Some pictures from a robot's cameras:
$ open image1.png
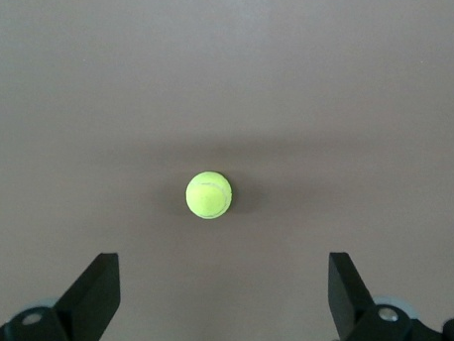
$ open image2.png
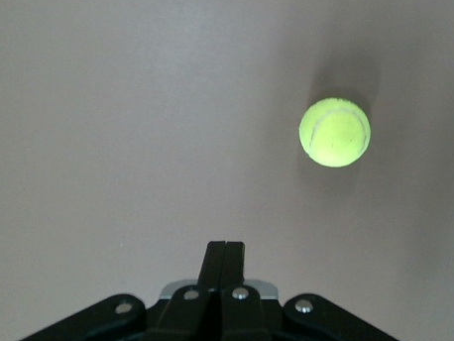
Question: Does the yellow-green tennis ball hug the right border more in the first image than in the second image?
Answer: no

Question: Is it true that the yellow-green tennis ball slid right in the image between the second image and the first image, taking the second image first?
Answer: no

